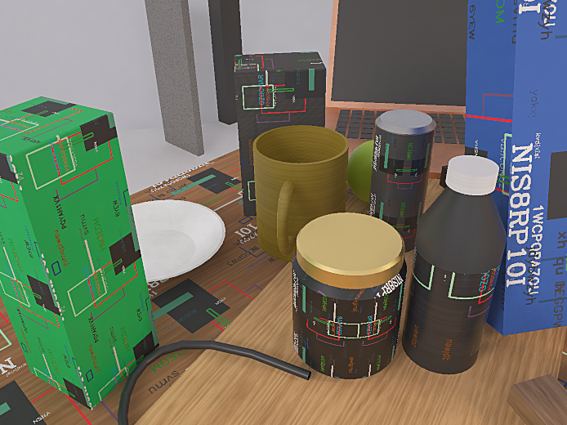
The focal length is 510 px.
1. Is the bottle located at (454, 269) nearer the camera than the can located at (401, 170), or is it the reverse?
bottle
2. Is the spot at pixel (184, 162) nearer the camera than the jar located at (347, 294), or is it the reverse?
jar located at (347, 294)
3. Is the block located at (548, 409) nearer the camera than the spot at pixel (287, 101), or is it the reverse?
block located at (548, 409)
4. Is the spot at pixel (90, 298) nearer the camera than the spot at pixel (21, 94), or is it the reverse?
spot at pixel (90, 298)
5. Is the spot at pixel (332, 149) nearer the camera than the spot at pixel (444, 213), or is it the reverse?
spot at pixel (444, 213)
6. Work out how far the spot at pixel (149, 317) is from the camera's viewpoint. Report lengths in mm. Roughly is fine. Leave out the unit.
392
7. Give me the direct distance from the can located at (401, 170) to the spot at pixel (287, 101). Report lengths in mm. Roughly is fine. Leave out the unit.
135
